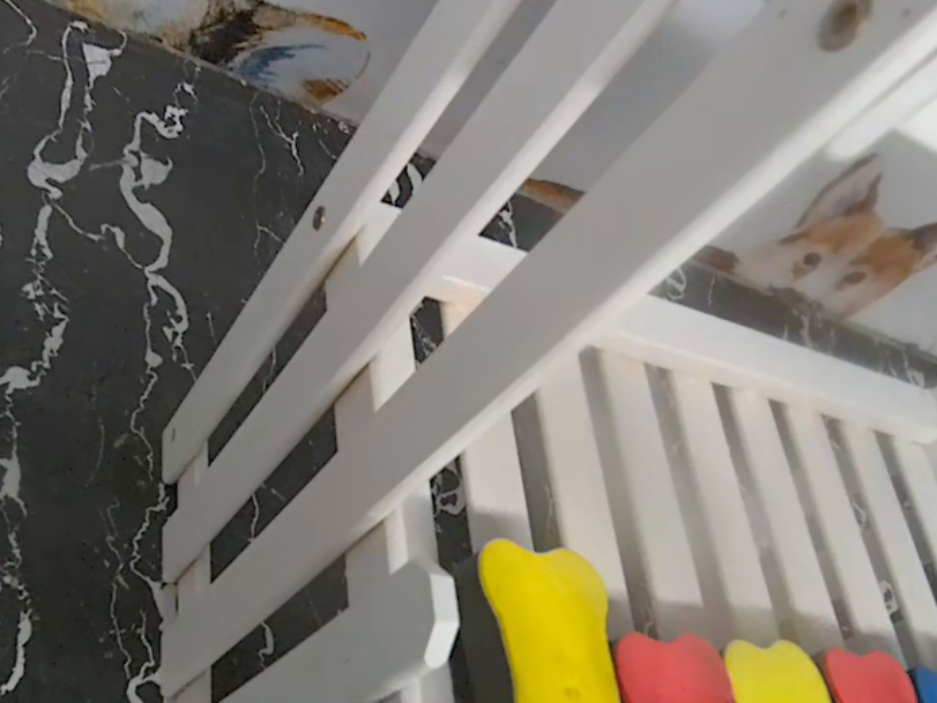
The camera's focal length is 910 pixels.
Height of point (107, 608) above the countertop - 0.0 centimetres
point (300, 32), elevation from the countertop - 1.6 centimetres
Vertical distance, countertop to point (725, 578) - 13.1 centimetres
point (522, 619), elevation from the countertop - 15.2 centimetres
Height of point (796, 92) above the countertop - 26.3 centimetres
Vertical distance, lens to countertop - 30.6 centimetres
